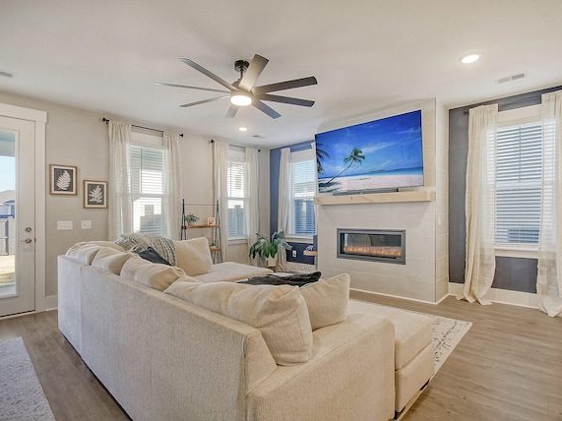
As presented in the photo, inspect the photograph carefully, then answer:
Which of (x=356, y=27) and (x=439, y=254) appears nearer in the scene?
(x=356, y=27)

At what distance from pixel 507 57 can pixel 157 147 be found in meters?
4.77

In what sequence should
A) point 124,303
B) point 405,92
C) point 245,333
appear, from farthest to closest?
point 405,92
point 124,303
point 245,333

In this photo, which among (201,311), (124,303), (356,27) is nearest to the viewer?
(201,311)

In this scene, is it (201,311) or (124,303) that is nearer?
(201,311)

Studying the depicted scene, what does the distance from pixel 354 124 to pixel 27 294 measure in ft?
16.5

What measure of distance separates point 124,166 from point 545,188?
18.5 ft

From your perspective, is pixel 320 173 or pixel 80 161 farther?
pixel 320 173

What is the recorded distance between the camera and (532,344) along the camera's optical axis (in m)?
2.78

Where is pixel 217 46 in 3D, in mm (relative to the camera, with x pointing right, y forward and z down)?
(-563, 2729, -1451)

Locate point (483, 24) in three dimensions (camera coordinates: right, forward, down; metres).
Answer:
(1.59, 2.38, -1.46)

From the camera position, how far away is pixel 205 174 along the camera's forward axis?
5777mm

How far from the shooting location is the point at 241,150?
643 centimetres

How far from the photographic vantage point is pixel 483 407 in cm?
192

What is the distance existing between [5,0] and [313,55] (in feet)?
7.63

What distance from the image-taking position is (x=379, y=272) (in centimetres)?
456

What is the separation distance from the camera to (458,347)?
2.74 m

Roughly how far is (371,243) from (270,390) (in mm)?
3968

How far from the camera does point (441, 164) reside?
13.8ft

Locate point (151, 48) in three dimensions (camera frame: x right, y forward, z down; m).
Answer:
(-1.16, 2.77, -1.45)

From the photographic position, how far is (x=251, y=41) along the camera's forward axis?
8.69 ft

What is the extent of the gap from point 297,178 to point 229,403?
5.56 meters

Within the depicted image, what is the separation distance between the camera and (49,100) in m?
4.04
